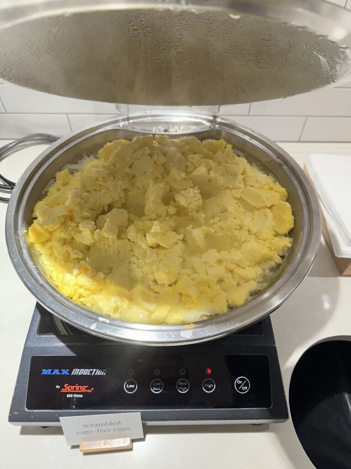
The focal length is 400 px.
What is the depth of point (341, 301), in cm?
58.0
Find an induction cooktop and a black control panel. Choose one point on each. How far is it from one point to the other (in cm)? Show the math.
Induction cooktop: pixel (147, 377), depth ≈ 45.7 cm
Black control panel: pixel (149, 382), depth ≈ 45.6 cm
Difference across the image ≈ 0.5 cm
Depth difference = 45.7 − 45.6 = 0.1 cm
Straight-line distance = √(difference across the image² + depth difference²) = √(0.5² + 0.1²) = 0.5 cm
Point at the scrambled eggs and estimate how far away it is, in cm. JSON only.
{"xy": [161, 229], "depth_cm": 51.1}
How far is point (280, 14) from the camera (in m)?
0.298
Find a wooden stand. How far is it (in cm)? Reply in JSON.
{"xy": [105, 445], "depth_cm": 45.8}
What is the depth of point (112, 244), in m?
0.513
